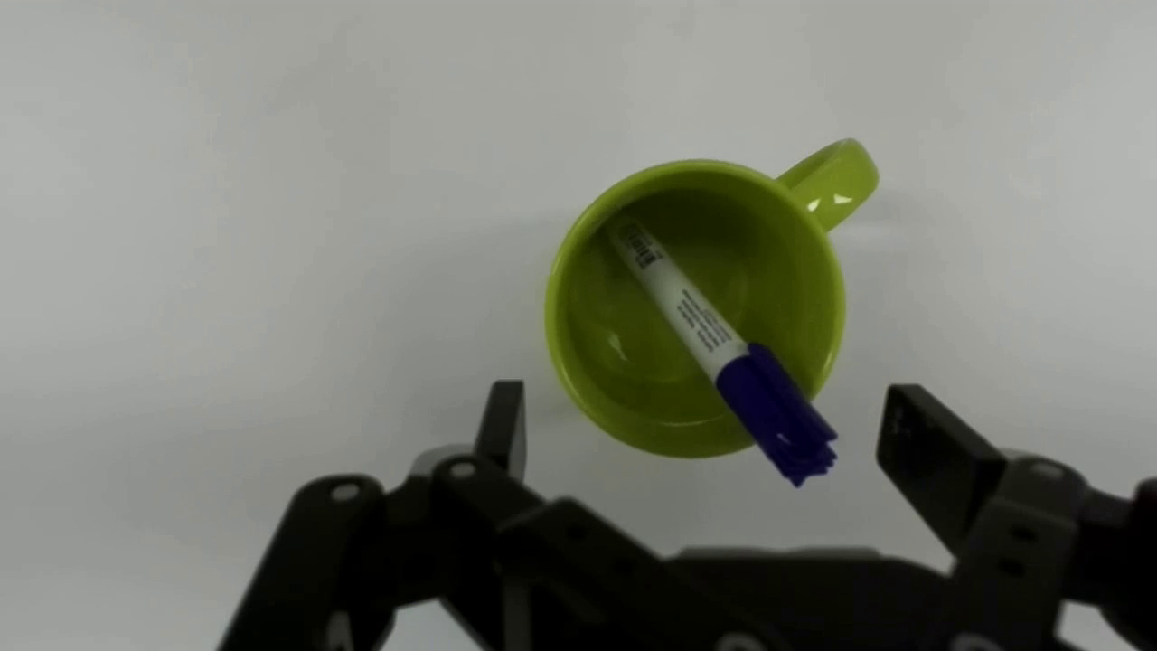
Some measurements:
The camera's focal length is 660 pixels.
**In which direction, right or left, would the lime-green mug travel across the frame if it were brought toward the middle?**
left

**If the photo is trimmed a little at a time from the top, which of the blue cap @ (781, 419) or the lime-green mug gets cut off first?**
the lime-green mug

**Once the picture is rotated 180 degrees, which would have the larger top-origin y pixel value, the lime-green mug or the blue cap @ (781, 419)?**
the lime-green mug

